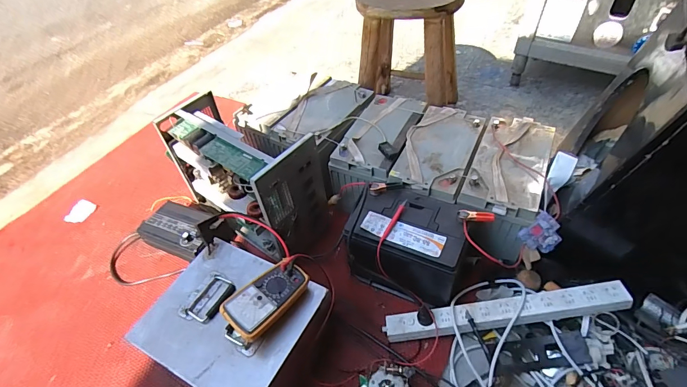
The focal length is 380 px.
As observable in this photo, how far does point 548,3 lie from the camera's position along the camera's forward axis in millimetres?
1284

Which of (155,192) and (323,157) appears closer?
(323,157)

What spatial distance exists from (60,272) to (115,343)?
305 millimetres

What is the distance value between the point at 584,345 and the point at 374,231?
1.536ft

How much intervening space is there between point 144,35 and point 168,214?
167.3 cm

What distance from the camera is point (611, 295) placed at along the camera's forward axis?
0.757m

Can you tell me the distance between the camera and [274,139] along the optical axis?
108.4cm

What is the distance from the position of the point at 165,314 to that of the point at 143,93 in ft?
4.762

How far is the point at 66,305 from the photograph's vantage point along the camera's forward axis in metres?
0.978

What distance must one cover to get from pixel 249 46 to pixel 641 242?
73.58 inches

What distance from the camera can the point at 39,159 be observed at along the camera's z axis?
151.8cm

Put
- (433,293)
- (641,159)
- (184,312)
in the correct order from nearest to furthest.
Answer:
(641,159) → (184,312) → (433,293)

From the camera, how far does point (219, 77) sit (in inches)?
69.53

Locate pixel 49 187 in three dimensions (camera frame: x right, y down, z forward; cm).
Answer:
(-112.0, -2.5, 144.3)

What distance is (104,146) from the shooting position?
1.569m

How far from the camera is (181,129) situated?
0.956m

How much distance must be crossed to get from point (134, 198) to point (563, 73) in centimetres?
168.3

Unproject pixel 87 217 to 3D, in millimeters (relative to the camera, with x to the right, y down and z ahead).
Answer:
(-794, 74, 1179)

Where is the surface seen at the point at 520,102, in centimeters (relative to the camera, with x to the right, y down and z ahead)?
(66.9, -34.4, 143.5)

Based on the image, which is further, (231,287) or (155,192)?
(155,192)

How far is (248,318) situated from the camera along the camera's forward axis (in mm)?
681

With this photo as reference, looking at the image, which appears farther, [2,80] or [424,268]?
[2,80]

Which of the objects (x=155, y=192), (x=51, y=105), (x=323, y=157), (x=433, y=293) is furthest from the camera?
(x=51, y=105)
